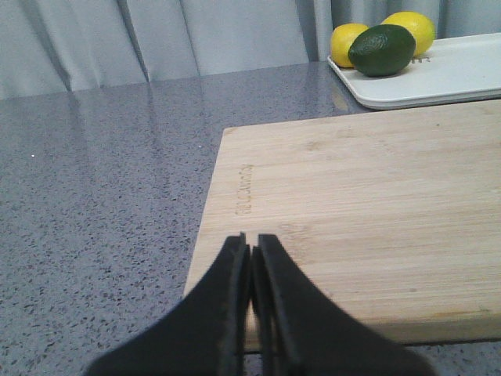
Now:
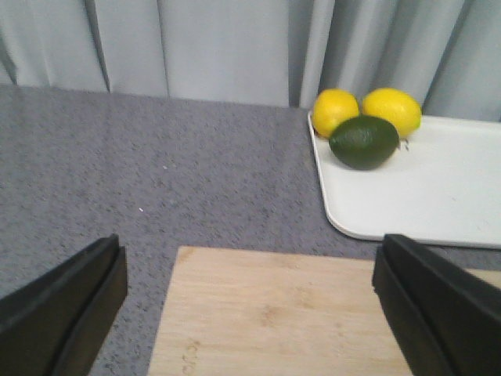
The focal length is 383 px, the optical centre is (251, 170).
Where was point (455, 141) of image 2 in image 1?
[476, 50]
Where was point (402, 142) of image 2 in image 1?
[423, 58]
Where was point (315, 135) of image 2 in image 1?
[338, 67]
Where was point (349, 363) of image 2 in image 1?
[398, 156]
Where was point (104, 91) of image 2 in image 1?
[144, 81]
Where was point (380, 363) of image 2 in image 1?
[429, 152]
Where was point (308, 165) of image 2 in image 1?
[334, 85]
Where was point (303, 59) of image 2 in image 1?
[312, 15]
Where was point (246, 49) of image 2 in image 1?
[259, 15]
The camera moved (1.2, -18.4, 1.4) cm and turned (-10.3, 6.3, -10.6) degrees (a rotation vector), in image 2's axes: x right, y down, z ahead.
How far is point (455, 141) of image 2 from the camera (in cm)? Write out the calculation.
Match in image 1: (476, 50)
Lens distortion: small
Without the rotation = (476, 50) rotated by (10.3, -6.3, 10.6) degrees = (459, 21)
Parallax in y = 21 - 141 = -120 px
Pixels from centre = 21 - 170 = -149 px
Depth = (focal length · move down - pixels from centre · move ahead) / parallax = (383 · (-18.4) - (-149) · 1.4) / (-120) = (-7047.2 - (-208.6)) / (-120) = -6838.6 / (-120) = 57.0 cm
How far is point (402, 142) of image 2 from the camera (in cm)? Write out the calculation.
Match in image 1: (423, 58)
Lens distortion: small
Without the rotation = (423, 58) rotated by (10.3, -6.3, 10.6) degrees = (408, 17)
Parallax in y = 17 - 142 = -125 px
Pixels from centre = 17 - 170 = -153 px
Depth = (focal length · move down - pixels from centre · move ahead) / parallax = (383 · (-18.4) - (-153) · 1.4) / (-125) = (-7047.2 - (-214.2)) / (-125) = -6833 / (-125) = 54.7 cm
